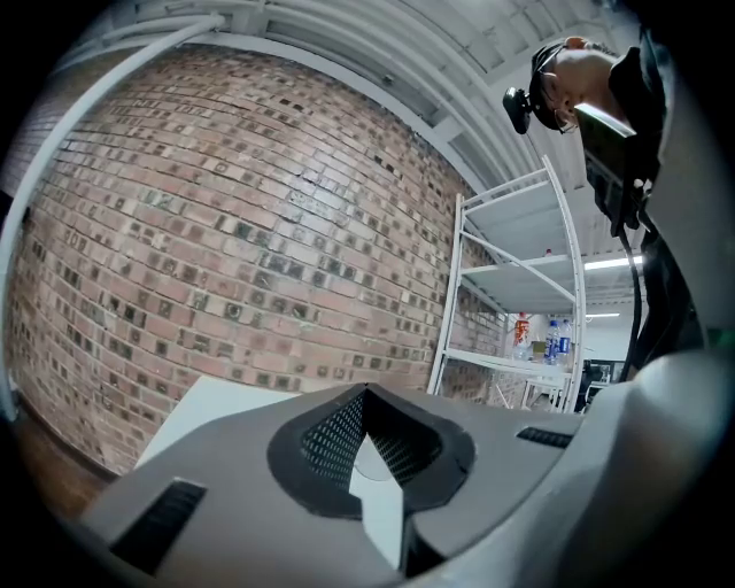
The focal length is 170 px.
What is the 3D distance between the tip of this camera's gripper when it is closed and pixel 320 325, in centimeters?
49.7

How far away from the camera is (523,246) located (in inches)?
40.38

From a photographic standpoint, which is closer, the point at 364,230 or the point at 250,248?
the point at 250,248

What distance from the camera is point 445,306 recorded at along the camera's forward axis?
0.909 metres

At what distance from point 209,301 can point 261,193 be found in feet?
1.275

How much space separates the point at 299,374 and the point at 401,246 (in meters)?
0.669

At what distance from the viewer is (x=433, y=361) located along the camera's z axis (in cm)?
84.6

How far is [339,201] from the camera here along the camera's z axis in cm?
63.5

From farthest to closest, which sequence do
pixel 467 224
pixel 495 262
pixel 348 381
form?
pixel 495 262
pixel 467 224
pixel 348 381

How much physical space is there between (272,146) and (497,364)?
1.251 metres

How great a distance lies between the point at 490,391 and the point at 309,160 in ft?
6.824

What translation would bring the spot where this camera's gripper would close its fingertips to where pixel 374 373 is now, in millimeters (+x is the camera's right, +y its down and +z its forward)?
(24, 284, 557)

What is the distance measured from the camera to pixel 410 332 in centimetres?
77.1

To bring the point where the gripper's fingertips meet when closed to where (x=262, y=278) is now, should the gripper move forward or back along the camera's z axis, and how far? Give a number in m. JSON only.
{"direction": "forward", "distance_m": 0.380}

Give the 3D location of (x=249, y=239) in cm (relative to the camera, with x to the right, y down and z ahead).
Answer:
(-37.0, -16.5, 47.4)

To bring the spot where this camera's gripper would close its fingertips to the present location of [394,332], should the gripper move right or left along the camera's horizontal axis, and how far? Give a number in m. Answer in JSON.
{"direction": "right", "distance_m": 0.109}

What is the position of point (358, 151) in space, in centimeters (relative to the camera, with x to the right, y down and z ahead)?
(-4.0, -67.3, 69.5)

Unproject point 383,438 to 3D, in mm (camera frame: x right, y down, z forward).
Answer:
(9, 82, 79)

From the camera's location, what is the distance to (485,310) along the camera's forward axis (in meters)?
1.179

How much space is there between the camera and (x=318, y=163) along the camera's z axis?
597mm

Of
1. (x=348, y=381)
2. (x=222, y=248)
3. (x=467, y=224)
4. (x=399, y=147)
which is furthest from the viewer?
(x=467, y=224)

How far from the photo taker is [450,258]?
0.964 meters

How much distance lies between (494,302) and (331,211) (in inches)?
50.09

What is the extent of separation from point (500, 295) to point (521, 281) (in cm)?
28.1

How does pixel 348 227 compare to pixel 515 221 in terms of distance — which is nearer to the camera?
pixel 348 227

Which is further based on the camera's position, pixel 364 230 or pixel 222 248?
pixel 364 230

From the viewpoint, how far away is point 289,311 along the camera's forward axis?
1.728 ft
